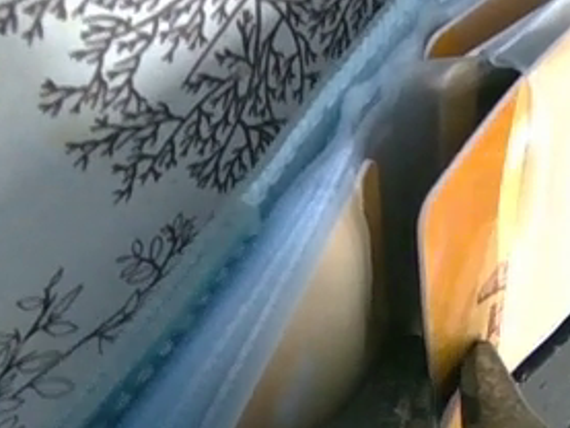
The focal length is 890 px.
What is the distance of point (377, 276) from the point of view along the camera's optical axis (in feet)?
0.404

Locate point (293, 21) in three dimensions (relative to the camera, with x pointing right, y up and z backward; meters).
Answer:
(0.001, 0.023, -0.108)

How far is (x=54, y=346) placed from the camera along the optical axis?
11.0 cm

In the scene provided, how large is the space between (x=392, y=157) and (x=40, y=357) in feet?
0.161

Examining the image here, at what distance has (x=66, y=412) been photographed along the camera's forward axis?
0.374 ft

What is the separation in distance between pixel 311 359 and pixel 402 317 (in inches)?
0.81

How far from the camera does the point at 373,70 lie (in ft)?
0.372

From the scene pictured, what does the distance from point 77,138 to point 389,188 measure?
0.135ft

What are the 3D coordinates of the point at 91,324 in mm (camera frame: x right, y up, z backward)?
(-22, -13, -111)

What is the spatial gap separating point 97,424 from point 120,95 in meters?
0.039

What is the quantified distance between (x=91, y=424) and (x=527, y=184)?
7.0cm

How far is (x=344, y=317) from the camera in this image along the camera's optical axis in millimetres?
119

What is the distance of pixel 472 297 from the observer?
132mm

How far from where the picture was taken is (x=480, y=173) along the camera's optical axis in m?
0.119

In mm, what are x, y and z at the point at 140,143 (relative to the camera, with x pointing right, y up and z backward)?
(-15, 8, -103)

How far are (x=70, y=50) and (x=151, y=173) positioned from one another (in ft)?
0.060

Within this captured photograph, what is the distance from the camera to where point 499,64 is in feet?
0.388

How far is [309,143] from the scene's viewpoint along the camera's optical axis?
0.369 feet
